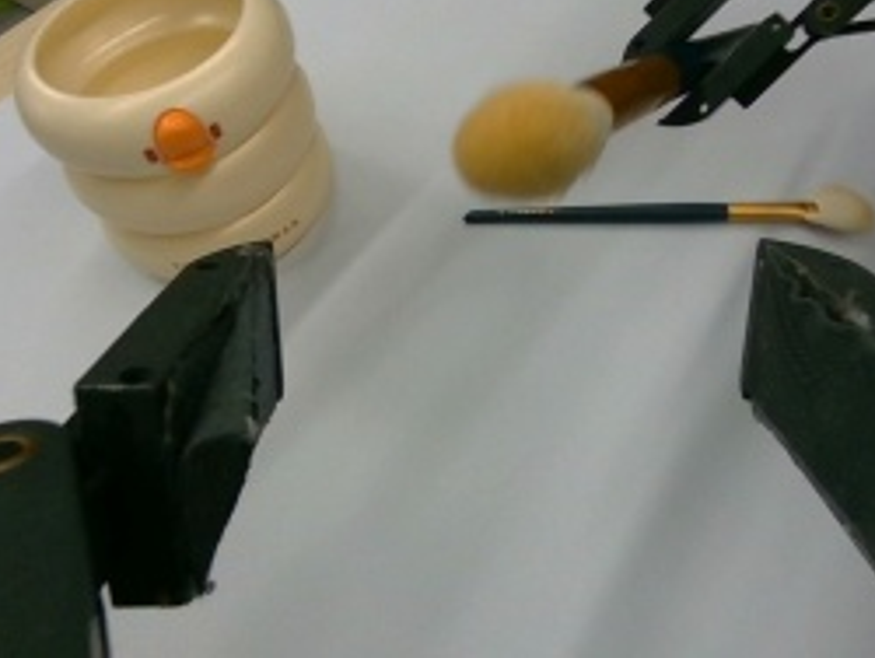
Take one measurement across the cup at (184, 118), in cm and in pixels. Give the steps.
Actual span: about 9.5 cm
Edges: (59, 158), (306, 80)
Span in the image = sqrt((306 - 59)^2 + (158 - 80)^2) = 259 px
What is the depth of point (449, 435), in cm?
26.9
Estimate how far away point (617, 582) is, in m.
0.232
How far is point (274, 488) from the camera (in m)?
0.264
